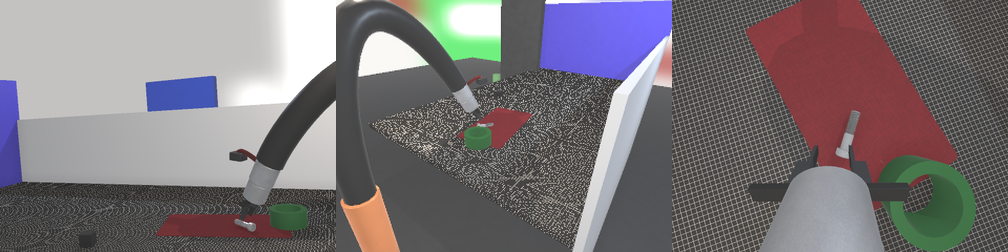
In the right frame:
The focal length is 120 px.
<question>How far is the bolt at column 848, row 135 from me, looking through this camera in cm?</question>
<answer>18.3 centimeters.</answer>
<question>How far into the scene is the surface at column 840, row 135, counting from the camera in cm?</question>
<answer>It's roughly 20.3 centimeters from the lens.</answer>
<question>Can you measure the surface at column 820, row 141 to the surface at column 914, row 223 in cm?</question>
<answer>The distance is about 17.8 centimeters.</answer>
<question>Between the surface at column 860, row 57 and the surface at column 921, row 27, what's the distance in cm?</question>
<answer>That's roughly 12.9 centimeters.</answer>
